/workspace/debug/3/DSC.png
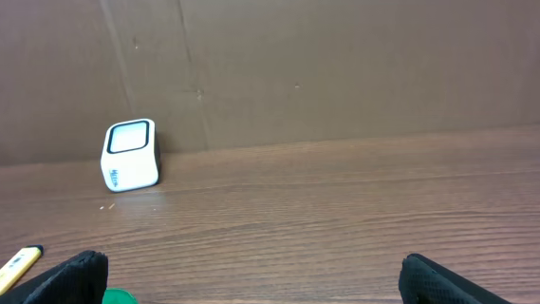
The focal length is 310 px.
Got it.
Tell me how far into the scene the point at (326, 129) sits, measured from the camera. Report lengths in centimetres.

61.9 cm.

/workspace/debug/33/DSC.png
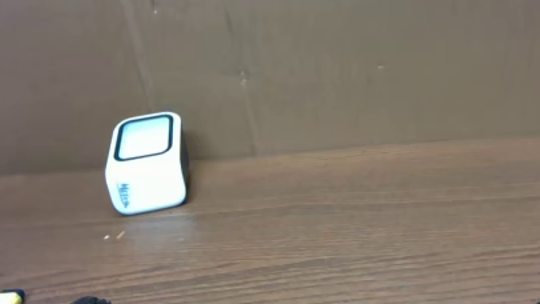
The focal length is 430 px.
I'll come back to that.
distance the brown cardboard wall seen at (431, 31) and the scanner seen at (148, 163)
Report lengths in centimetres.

39.0 cm.

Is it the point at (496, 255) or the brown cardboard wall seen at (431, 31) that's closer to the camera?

The point at (496, 255).

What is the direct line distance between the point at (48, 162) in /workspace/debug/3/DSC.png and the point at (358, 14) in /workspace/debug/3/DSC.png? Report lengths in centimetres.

72.8 cm.

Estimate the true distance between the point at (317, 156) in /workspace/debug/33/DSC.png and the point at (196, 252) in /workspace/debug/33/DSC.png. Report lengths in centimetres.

24.2 cm.

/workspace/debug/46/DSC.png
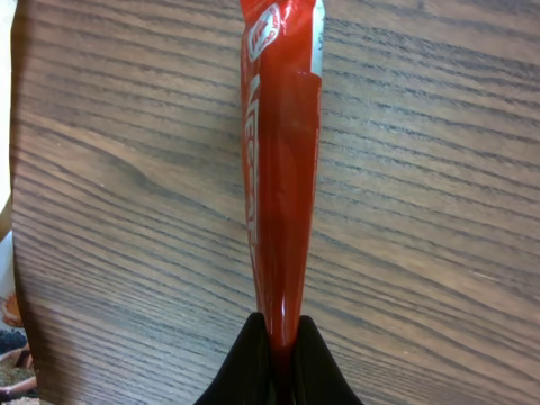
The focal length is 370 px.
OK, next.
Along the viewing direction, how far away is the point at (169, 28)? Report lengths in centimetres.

15.8 cm.

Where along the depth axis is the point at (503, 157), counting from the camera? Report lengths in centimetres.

15.9 cm.

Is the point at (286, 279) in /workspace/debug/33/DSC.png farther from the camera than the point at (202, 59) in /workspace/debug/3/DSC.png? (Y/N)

N.

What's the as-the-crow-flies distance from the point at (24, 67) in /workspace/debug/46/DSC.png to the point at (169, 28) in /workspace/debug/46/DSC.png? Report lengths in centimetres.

6.6 cm.

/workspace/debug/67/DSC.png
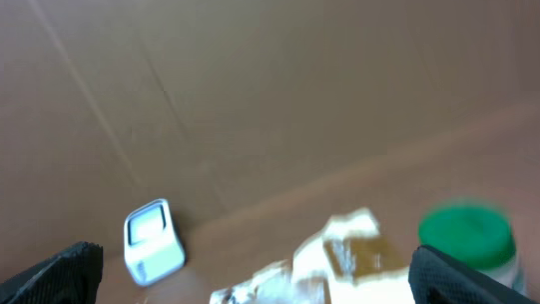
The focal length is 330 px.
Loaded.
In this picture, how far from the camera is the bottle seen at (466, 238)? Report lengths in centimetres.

25.1 cm.

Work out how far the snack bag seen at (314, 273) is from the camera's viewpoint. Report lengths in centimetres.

31.6 cm.

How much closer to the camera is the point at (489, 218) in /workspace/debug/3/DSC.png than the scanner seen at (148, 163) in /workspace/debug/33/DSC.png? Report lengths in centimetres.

16.0 cm.

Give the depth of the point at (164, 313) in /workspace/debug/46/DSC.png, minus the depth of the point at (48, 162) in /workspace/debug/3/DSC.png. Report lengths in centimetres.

-50.6 cm.

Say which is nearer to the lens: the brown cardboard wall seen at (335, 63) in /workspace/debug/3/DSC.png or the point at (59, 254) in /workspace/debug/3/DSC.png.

The point at (59, 254) in /workspace/debug/3/DSC.png.

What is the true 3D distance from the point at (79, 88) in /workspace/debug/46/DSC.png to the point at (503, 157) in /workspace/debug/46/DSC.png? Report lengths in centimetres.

19.1 cm.

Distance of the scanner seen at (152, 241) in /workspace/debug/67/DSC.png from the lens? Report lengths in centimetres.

53.8 cm.

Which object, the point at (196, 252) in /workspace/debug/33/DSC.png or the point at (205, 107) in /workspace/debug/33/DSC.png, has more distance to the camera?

The point at (205, 107) in /workspace/debug/33/DSC.png.

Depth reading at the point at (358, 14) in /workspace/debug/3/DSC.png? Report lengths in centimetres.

52.8 cm.

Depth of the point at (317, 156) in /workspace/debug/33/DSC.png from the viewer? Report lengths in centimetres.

62.0 cm.

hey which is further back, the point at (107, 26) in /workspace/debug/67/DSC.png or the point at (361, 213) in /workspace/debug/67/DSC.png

The point at (107, 26) in /workspace/debug/67/DSC.png.

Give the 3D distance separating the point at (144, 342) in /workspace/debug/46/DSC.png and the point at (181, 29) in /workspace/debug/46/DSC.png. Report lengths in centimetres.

14.4 cm.

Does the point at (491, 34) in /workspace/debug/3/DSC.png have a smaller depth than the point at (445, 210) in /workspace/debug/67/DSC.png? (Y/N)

N.

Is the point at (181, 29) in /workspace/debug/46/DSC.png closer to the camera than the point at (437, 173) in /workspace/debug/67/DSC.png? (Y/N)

Y.

